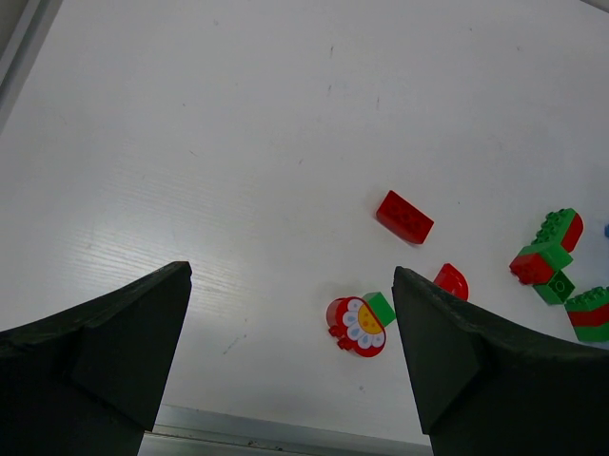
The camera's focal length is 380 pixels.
the small green brick @ column 555, row 292 lateral position vs fingertips:
Right: 30.8 cm
end effector to the small green brick @ column 555, row 292 axial:
14.8 cm
